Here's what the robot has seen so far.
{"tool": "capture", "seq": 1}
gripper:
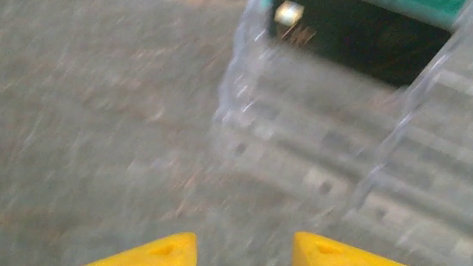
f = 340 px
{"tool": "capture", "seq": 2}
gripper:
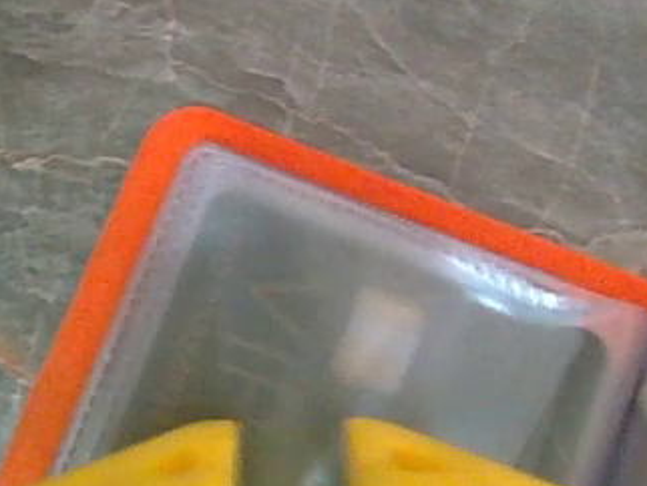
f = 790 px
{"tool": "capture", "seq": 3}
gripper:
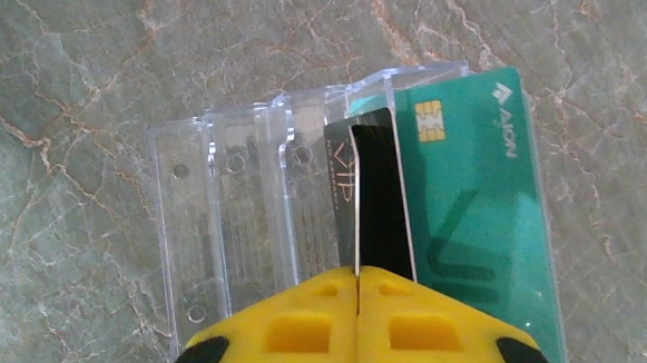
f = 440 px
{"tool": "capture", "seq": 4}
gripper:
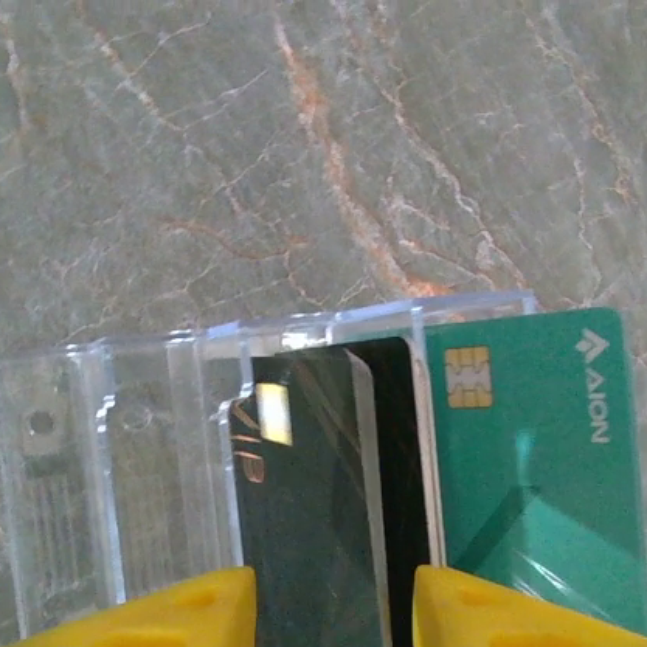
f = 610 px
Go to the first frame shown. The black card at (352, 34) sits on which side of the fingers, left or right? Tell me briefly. Right, I think.
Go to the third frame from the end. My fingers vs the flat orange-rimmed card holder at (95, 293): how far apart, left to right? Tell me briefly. Maybe 0.026 metres left.
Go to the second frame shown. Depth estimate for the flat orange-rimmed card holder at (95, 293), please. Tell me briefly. 0.102 metres from the camera.
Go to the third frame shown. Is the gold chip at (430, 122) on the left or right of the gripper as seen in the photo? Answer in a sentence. Pretty sure it's right.
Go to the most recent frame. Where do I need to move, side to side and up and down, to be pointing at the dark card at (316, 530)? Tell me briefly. About 0.004 metres left and 0.004 metres up.
